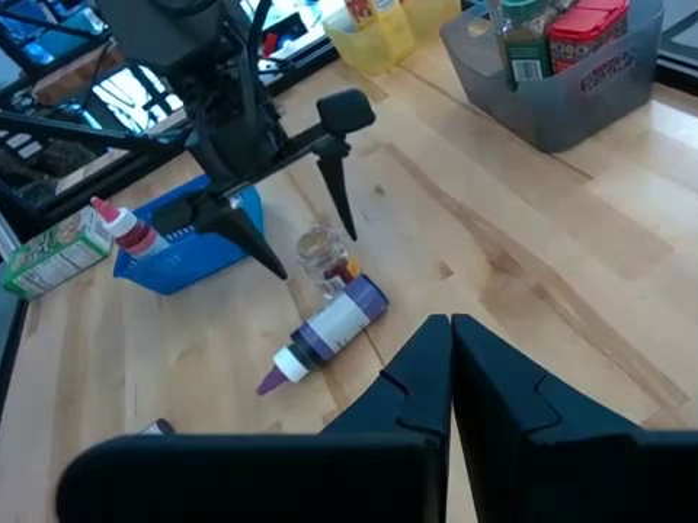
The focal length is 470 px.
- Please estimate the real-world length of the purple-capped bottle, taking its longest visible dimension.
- About 4.7 in.
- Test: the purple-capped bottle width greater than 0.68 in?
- Yep.
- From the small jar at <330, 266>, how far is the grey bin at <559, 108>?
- About 9.2 in.
